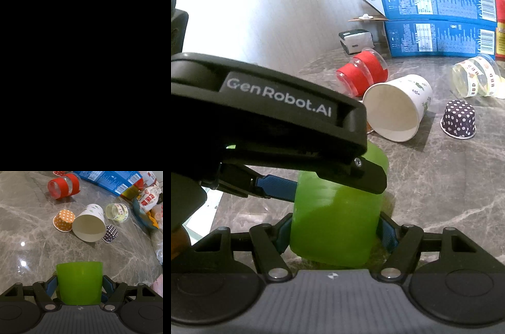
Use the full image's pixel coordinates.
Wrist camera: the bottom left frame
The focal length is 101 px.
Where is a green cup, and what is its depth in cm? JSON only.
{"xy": [80, 282], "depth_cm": 11.8}
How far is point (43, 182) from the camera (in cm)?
23.9
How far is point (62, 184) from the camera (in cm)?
19.4
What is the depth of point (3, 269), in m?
0.13
